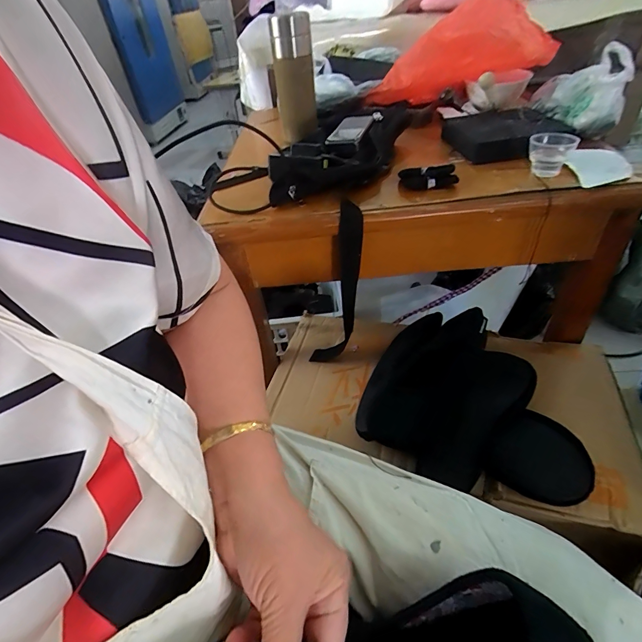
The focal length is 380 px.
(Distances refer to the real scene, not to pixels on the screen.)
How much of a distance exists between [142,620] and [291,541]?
0.292ft

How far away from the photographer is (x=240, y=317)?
333 millimetres

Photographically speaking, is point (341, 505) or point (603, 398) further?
point (603, 398)

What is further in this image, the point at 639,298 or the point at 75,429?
the point at 639,298

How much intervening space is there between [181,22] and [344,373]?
2586 mm

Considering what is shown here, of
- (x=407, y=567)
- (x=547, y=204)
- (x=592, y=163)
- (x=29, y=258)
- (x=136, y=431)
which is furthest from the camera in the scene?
(x=592, y=163)

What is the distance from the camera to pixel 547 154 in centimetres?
50.7

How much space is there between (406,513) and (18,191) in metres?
0.336

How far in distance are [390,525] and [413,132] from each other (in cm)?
63.9

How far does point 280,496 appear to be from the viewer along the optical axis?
10.12 inches

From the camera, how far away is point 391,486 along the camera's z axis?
0.349 m

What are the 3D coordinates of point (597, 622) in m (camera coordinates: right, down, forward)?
(0.191, 0.208, 0.261)

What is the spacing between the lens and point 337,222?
0.491 m

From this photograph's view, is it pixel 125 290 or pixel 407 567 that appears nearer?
pixel 125 290

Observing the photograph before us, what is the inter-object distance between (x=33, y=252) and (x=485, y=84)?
70.4 centimetres

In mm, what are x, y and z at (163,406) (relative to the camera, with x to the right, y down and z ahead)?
(-81, 44, 194)

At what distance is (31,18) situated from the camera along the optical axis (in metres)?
0.149

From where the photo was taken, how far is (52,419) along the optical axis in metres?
0.158

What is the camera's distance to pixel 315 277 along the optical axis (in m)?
0.571

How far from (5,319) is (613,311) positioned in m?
1.326

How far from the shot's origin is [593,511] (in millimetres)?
474

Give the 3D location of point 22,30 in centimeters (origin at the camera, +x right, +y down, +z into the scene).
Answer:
(-11.7, -11.4, 14.9)

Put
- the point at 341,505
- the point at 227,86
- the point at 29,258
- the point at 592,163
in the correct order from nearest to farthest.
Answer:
the point at 29,258, the point at 341,505, the point at 592,163, the point at 227,86
